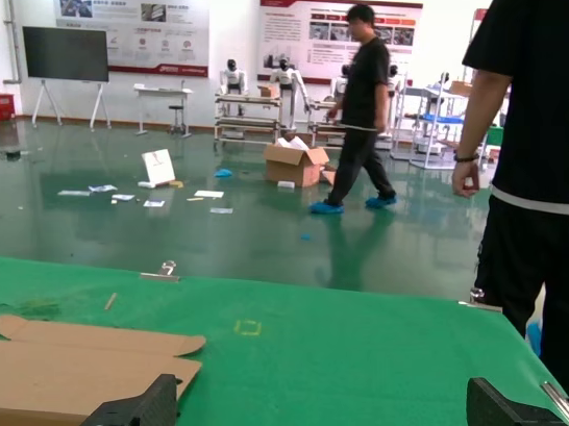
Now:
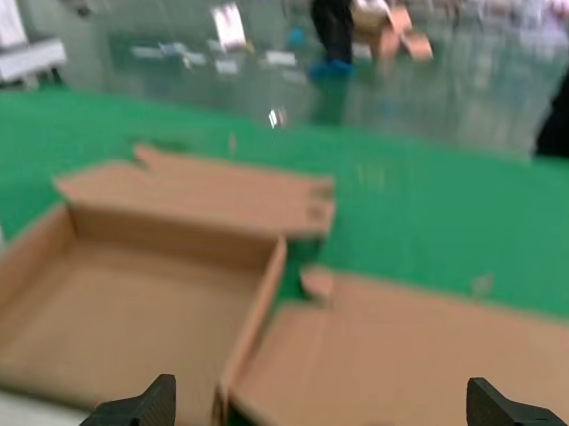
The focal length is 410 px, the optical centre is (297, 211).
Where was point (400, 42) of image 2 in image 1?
[321, 175]
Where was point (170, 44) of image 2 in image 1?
[101, 186]
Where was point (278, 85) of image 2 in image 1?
[207, 220]
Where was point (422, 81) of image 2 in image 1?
[344, 208]
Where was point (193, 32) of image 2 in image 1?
[128, 172]
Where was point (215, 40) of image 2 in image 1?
[145, 181]
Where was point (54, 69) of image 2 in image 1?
out of view
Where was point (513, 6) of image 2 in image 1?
[415, 140]
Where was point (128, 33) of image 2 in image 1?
[58, 176]
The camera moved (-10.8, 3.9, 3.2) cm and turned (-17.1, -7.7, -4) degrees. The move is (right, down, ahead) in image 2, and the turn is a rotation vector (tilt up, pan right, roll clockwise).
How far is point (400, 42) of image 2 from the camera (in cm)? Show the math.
Match in image 1: (321, 175)
Lens distortion: small
Without the rotation = (321, 175) rotated by (17.1, 7.7, 4) degrees = (389, 46)
Disparity in x = 389 - 400 = -11 px
Pixels from centre = 389 - 297 = 92 px
Depth = (focal length * move right - pixels from centre * move ahead) / disparity = (410 * (-10.8) - 92 * 3.2) / (-11) = (-4428 - 294.4) / (-11) = -4722.4 / (-11) = 429.3 cm
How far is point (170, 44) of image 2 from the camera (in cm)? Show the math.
Match in image 1: (101, 186)
Lens distortion: small
Without the rotation = (101, 186) rotated by (17.1, 7.7, 4) degrees = (161, 50)
Disparity in x = 161 - 170 = -9 px, too small to triangulate
Depth by eye ~ 396.4 cm
